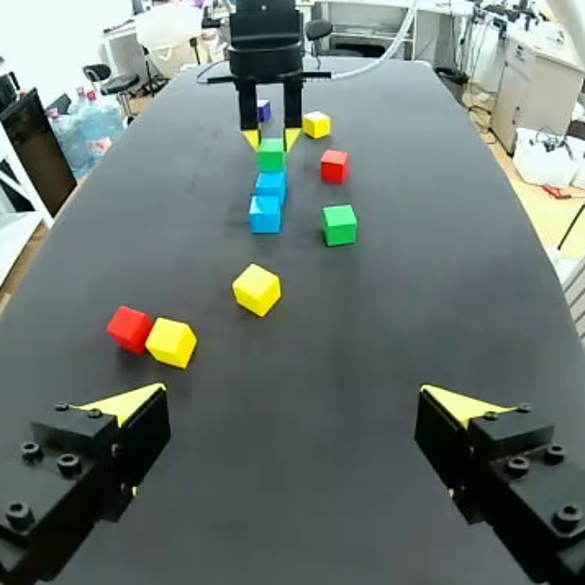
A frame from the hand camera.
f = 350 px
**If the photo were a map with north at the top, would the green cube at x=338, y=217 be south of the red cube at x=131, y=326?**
no

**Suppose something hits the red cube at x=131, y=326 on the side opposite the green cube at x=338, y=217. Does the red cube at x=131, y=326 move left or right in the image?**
right

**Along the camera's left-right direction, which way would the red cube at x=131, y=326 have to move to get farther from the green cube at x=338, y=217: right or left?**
left

